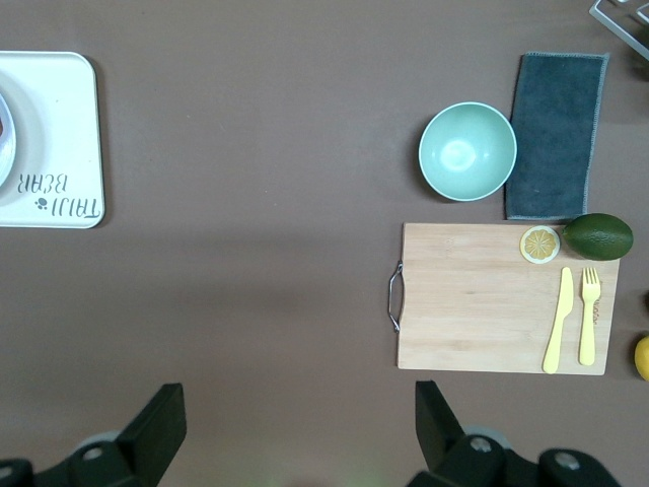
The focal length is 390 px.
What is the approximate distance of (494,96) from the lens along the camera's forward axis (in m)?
0.572

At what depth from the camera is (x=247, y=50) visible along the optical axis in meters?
0.577

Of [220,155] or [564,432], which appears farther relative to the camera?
[564,432]

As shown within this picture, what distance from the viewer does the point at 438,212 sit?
1.975ft

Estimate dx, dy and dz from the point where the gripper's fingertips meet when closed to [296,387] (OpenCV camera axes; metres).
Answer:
(-0.040, 0.178, 0.493)

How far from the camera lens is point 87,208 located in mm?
622

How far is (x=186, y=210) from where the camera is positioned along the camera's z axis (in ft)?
2.030

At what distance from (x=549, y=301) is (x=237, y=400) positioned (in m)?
0.532

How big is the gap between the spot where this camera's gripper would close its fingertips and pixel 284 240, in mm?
463

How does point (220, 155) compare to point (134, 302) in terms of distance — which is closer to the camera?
point (220, 155)

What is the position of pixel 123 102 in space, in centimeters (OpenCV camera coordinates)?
(-31.2, -21.8, 59.8)

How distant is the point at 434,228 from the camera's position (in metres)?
0.600

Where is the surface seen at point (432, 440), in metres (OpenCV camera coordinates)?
(0.034, 0.062, 0.124)

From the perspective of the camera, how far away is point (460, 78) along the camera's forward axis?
570 millimetres

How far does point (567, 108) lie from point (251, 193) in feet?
1.590

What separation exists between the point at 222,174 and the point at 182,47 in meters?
0.195

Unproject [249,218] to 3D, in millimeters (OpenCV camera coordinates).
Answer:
(-120, -41, 616)

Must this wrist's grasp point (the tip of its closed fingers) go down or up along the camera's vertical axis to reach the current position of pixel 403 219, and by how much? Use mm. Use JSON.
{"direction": "up", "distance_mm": 99}

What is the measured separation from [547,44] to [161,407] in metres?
0.663

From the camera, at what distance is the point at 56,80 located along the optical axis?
0.594 meters

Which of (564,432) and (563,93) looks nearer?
(563,93)

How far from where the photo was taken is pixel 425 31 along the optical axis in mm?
562

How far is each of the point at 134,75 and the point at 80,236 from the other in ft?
0.888

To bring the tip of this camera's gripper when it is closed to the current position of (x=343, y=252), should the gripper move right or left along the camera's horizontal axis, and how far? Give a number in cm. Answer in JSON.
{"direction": "right", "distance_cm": 3.7}

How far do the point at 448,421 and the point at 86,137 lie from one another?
674 millimetres
